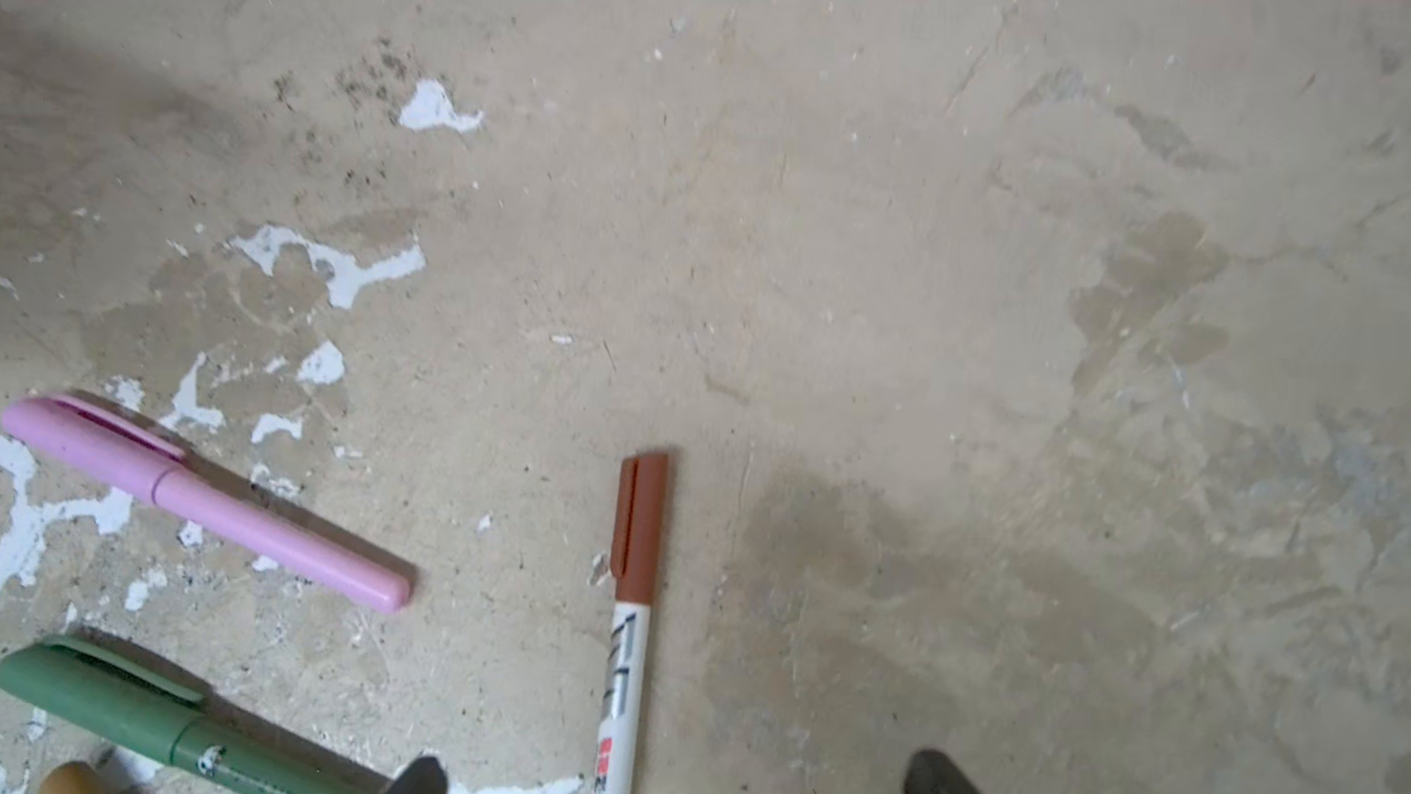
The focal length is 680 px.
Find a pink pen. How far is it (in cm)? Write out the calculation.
Position in the image: (213, 501)
Edges: (16, 401), (408, 597)
Apparent size = sqrt((408 - 16)^2 + (597 - 401)^2) = 438 px
Actual size ≈ 13.6 cm
Depth = focal length * actual size / apparent size = 680 * 13.6 / 438 = 21.1 cm
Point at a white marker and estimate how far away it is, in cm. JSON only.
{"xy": [618, 750], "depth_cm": 17.7}
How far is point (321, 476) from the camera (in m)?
0.209
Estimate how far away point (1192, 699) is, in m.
0.184
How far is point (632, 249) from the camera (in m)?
0.228
